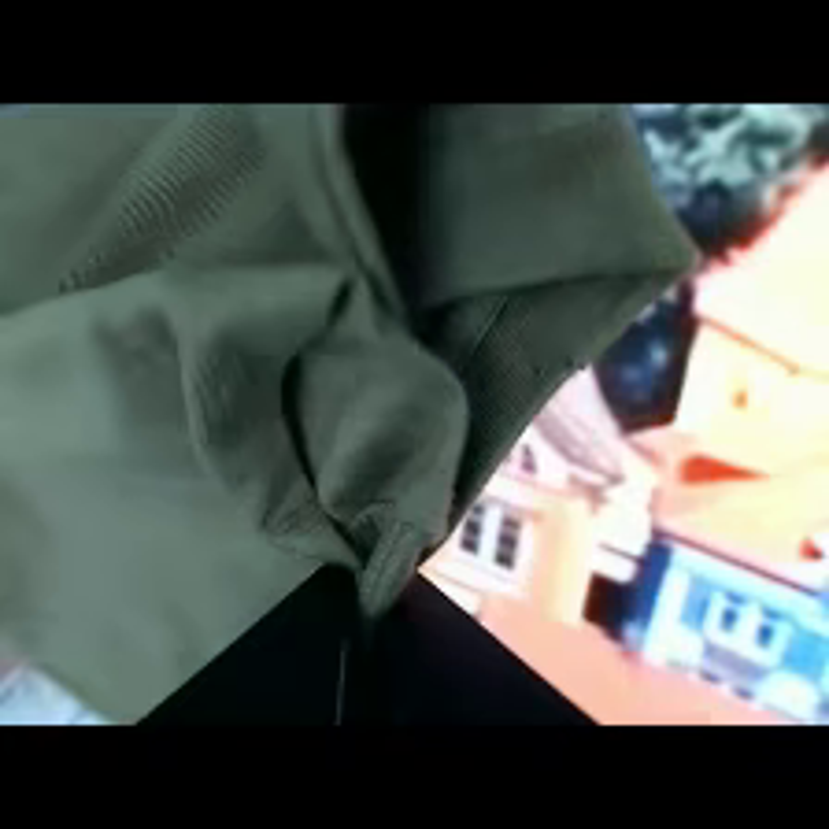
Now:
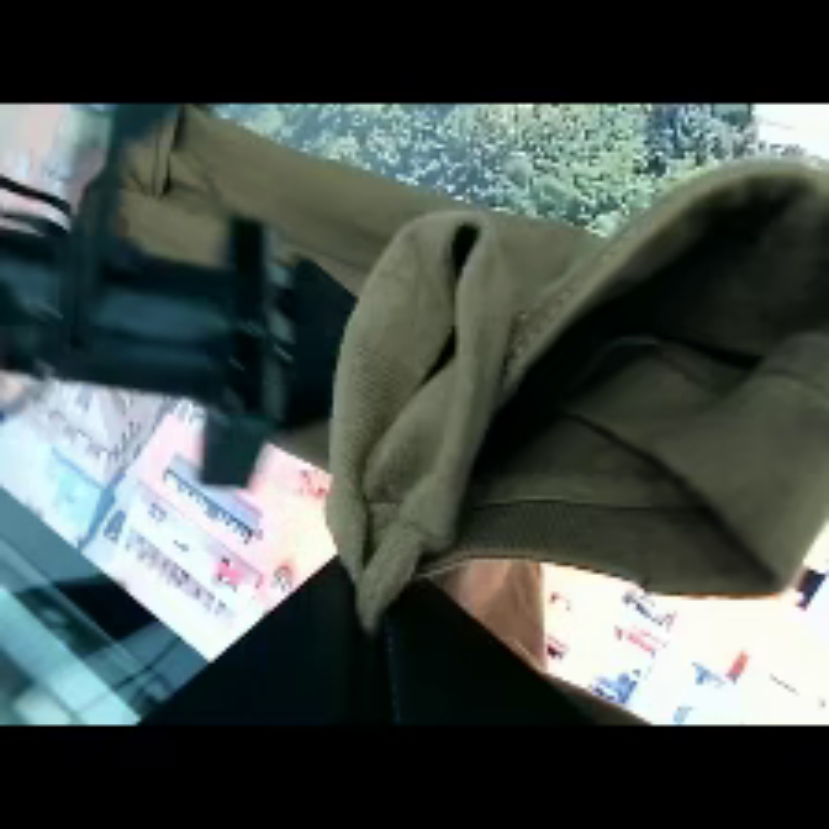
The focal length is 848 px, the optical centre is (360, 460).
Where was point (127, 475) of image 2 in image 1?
out of view
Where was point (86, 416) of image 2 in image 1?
out of view
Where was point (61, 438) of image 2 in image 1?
out of view
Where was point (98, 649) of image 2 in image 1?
out of view
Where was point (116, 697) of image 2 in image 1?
out of view
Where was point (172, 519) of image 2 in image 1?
out of view
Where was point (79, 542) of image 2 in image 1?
out of view
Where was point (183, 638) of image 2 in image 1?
out of view
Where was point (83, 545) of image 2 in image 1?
out of view
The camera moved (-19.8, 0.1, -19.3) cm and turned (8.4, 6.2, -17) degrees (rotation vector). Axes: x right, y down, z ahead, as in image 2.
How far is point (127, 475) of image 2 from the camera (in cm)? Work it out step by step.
In image 1: out of view, so can't triangulate
Depth ~ 60.6 cm
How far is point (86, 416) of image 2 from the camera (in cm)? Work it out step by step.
In image 1: out of view, so can't triangulate
Depth ~ 63.0 cm
